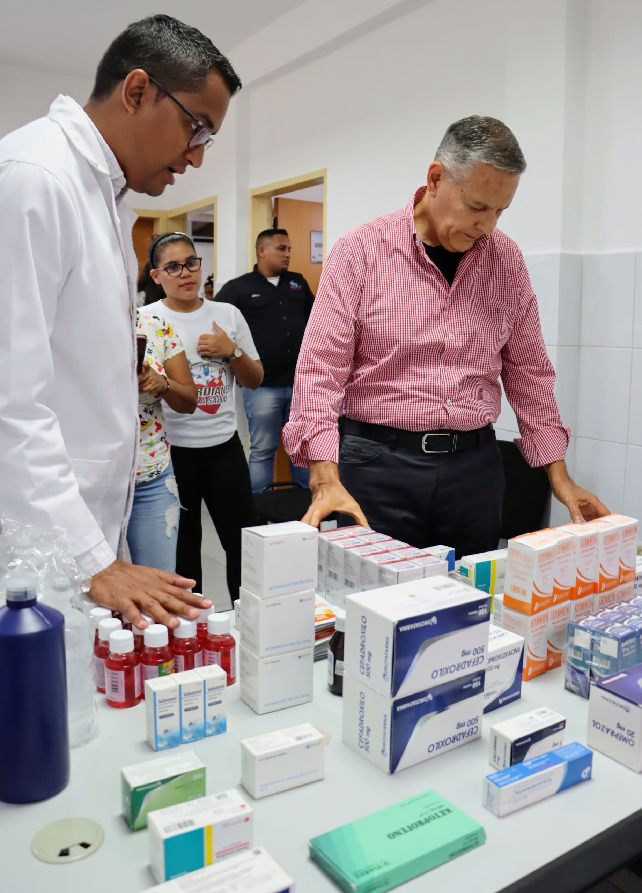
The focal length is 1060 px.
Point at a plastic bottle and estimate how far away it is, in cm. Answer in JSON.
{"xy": [336, 654], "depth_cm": 157.3}
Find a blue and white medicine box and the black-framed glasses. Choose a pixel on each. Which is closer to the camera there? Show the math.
Blue and white medicine box: at (415, 635), depth ≈ 137.2 cm
Black-framed glasses: at (200, 127), depth ≈ 173.5 cm
Compare the depths: 137.2 < 173.5
Answer: blue and white medicine box
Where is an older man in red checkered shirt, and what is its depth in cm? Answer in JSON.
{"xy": [430, 358], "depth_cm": 219.5}
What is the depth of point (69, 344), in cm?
167.9
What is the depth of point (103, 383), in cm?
172.8
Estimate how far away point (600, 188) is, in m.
3.238
